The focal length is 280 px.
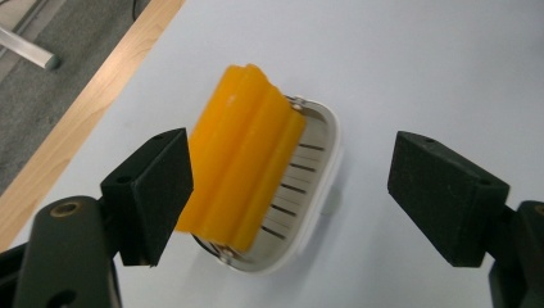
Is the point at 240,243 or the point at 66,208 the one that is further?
the point at 240,243

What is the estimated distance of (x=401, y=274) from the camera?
20.9 cm

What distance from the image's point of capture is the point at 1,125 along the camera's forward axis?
1113 mm

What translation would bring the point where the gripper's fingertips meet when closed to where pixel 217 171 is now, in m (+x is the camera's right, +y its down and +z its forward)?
(-0.038, 0.015, 0.063)

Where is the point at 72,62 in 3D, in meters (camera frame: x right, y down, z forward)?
(-0.840, -0.387, 1.161)

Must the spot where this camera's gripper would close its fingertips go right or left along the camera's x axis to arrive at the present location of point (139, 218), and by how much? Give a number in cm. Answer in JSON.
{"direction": "left", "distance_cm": 3.9}

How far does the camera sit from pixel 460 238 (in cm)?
7.6

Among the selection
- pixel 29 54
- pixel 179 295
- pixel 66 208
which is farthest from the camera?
pixel 29 54

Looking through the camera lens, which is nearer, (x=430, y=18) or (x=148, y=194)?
(x=148, y=194)

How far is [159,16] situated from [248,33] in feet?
0.417

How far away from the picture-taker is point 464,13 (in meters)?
0.265

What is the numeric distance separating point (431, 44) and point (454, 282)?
0.678 feet

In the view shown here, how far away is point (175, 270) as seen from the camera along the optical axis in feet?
0.754

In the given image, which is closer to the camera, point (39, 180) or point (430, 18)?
point (430, 18)

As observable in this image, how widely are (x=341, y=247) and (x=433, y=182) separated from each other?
14.8 cm

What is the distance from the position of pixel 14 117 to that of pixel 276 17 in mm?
1331

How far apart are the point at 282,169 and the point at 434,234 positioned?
12.6 centimetres

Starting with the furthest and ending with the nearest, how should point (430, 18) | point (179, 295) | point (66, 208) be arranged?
point (430, 18), point (179, 295), point (66, 208)

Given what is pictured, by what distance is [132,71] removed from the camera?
0.316 m

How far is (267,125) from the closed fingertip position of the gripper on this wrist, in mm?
84

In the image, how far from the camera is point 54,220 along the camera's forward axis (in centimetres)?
6.5

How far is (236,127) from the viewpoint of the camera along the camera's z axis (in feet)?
0.582

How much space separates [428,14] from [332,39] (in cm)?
9.6

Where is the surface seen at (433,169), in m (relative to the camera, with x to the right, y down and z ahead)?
(0.049, 0.005, 0.085)

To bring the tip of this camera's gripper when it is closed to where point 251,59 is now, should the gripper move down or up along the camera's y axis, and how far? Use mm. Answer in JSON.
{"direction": "up", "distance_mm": 90}

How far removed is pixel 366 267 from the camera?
212 mm

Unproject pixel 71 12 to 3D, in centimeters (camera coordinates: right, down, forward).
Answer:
(-91.0, -64.3, 125.0)
